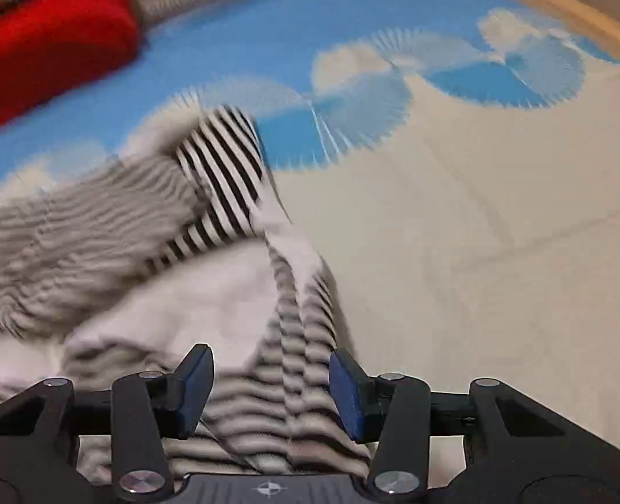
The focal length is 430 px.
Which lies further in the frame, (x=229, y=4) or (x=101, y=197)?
(x=229, y=4)

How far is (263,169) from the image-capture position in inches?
18.05

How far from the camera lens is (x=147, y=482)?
54 mm

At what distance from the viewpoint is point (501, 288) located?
325mm

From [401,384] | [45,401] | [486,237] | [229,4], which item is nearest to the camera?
[45,401]

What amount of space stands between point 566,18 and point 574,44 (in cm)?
8.4

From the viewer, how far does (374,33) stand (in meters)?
0.688

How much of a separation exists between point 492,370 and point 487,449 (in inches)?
9.62

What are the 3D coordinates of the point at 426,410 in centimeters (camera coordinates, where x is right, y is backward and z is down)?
(2.4, -8.2, 3.2)

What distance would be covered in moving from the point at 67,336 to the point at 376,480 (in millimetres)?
387

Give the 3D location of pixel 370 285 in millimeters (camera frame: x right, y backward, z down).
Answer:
(50, -356, 28)

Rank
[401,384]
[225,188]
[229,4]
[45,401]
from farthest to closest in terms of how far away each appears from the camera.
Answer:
[229,4], [225,188], [401,384], [45,401]

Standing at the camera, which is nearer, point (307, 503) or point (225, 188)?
point (307, 503)

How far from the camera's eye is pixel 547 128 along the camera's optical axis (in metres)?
0.442

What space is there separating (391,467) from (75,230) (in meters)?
0.462

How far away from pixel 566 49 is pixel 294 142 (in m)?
0.473

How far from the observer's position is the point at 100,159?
2.010ft

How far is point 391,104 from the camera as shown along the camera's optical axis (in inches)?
20.87

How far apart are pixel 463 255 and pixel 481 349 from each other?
0.297ft

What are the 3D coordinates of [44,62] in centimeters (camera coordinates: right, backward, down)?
(-59.3, -77.8, -43.8)

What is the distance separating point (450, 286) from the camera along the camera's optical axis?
13.30 inches

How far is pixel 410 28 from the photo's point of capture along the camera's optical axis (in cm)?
68.5
